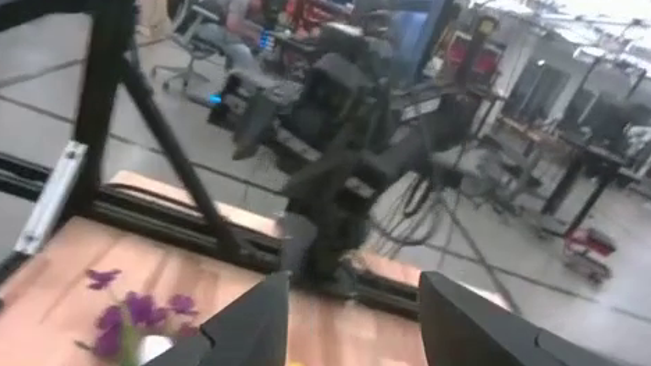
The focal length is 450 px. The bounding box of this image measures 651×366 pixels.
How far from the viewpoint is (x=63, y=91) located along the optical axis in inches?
126.48

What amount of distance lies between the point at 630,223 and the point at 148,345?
17.460 feet

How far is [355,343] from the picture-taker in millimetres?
604

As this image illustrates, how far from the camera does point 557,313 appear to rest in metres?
2.97

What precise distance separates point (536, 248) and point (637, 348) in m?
1.20

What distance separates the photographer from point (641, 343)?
3043mm

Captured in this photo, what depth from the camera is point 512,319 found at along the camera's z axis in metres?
0.08

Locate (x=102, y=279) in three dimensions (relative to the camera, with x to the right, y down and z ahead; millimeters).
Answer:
(-265, 114, 517)

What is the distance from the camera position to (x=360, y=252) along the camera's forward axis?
812mm

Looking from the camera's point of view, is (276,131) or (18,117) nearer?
(276,131)

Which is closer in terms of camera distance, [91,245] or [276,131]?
[276,131]

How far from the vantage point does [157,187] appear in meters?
0.75

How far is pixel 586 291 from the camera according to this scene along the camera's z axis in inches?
137.66

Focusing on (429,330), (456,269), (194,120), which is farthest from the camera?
(194,120)

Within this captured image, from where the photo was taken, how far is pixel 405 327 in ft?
2.24

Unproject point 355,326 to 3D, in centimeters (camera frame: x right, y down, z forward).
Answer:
(4.2, 20.6, 63.6)

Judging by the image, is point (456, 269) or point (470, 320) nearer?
point (470, 320)

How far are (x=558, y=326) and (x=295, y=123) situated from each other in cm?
299.4

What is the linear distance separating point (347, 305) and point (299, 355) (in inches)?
5.99

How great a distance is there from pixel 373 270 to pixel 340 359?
0.768 ft

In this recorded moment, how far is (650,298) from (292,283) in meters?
4.31

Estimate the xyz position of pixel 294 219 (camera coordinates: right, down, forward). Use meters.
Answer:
(-0.057, 0.066, 0.807)

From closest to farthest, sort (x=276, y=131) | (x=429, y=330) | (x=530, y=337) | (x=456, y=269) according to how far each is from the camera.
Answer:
(x=530, y=337) → (x=429, y=330) → (x=276, y=131) → (x=456, y=269)
